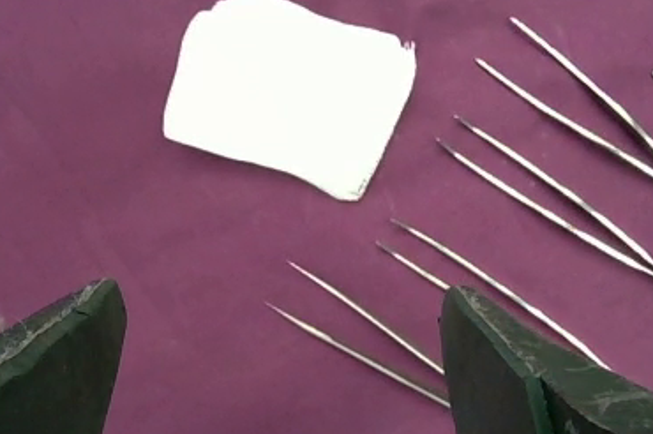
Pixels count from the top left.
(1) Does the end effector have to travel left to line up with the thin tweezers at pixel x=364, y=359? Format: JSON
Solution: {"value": false}
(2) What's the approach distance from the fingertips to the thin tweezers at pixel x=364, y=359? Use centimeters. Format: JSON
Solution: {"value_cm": 2.7}
